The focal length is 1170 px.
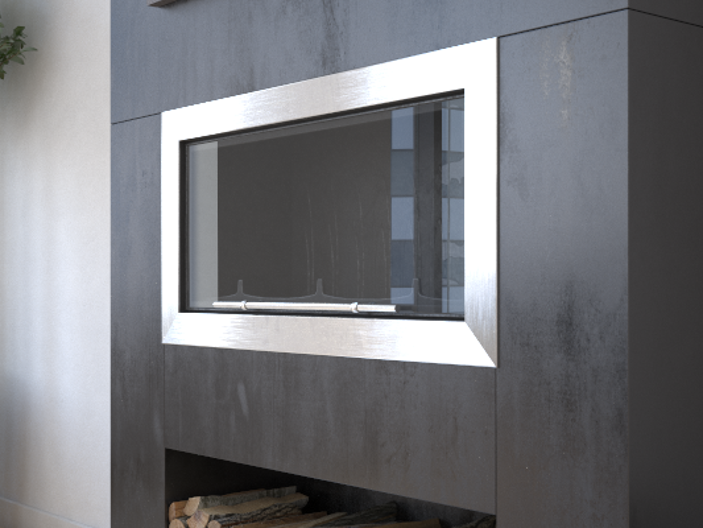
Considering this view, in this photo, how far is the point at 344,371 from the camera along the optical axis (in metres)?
2.09

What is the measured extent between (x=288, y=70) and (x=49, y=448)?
1.98 meters

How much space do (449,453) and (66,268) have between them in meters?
2.09

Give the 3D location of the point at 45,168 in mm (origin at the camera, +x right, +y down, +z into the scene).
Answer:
(-986, -308, 3788)

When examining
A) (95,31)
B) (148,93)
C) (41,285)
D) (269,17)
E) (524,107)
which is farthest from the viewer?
(41,285)

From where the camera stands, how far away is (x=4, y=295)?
403 centimetres

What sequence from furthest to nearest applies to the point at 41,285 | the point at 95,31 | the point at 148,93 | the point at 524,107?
the point at 41,285
the point at 95,31
the point at 148,93
the point at 524,107

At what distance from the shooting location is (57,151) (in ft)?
12.2

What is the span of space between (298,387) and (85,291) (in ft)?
5.09

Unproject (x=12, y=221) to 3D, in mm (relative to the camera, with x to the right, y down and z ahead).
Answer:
(-1150, -145, 3983)

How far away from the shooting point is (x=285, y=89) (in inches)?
87.8

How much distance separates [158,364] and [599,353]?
4.02ft

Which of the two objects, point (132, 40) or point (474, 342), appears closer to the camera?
point (474, 342)

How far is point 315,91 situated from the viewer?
7.08 ft

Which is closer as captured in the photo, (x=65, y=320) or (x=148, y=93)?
(x=148, y=93)

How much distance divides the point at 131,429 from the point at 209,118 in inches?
29.8

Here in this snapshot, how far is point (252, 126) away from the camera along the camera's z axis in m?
2.31

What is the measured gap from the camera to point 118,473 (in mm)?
2731

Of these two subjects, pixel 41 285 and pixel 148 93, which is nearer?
pixel 148 93

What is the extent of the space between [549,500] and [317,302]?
0.64 meters

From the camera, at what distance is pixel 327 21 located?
7.02ft

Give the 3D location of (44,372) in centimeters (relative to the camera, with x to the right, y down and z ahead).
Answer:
(-99, 35, 378)

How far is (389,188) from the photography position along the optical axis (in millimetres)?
2018
